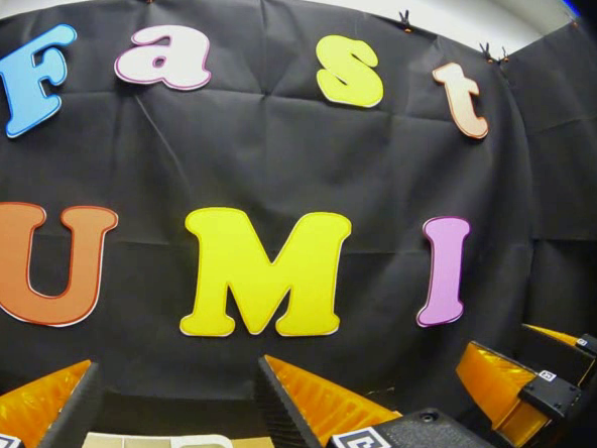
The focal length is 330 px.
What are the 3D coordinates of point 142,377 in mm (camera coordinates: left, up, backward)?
(286, -358, -519)

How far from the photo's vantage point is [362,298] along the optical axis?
2.222 ft

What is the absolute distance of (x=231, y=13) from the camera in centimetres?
67.6

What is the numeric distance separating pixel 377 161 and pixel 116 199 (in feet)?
1.911

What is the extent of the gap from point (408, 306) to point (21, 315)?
84.5cm

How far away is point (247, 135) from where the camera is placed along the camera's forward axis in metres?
0.637

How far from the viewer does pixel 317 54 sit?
721mm

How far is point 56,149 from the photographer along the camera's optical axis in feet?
1.570

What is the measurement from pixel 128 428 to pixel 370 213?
761 mm

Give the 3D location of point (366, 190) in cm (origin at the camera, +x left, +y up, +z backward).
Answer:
(-15.8, 8.4, -71.6)

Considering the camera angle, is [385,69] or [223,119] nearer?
[223,119]

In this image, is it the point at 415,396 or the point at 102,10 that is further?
the point at 415,396

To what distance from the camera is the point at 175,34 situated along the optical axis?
0.612m

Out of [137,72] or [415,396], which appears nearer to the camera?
[137,72]

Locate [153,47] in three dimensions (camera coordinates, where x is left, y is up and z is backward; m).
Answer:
(0.292, 0.474, -0.585)

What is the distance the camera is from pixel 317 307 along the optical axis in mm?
655

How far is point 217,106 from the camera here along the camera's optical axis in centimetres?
61.8

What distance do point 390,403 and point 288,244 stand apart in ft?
1.932

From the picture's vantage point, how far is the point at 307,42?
2.375 ft

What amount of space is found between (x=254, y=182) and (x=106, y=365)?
20.53 inches

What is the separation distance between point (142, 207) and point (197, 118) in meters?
0.236
